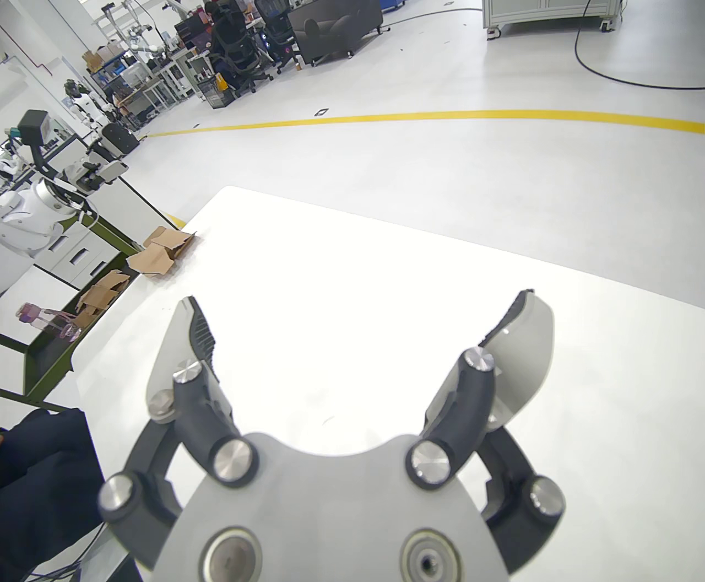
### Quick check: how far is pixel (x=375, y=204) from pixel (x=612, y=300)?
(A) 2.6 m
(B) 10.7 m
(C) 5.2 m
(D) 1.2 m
D

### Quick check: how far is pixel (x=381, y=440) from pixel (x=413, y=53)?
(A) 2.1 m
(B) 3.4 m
B

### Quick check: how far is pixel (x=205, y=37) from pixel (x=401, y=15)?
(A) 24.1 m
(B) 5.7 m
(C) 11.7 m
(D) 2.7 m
D

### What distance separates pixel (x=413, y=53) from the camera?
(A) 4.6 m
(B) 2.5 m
B

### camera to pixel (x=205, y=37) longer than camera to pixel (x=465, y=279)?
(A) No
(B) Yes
B

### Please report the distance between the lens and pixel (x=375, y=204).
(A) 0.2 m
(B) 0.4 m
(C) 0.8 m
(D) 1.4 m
D

